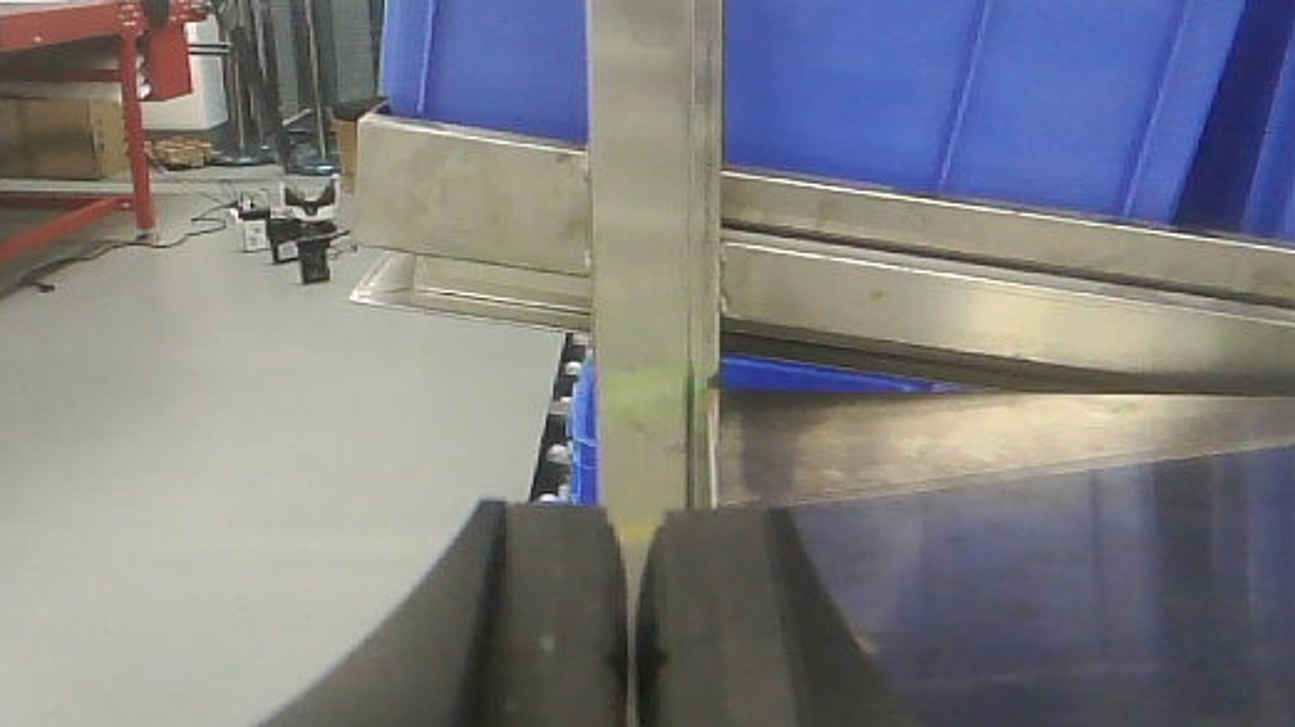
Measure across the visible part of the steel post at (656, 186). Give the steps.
Physical span ≈ 6.2 cm
Edge pixels: (591, 186), (718, 186)
Span in pixels = 718 - 591 = 127 px
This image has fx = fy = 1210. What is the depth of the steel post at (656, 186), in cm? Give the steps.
Depth = focal length × physical span / span in pixels = 1210 × 6.2 / 127 = 59.1 cm
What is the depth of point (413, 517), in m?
2.126
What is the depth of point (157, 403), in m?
2.670
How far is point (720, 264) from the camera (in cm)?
60.6
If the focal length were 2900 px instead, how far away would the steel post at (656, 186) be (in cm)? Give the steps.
Depth = focal length × physical span / span in pixels = 2900 × 6.2 / 127 = 141.6 cm
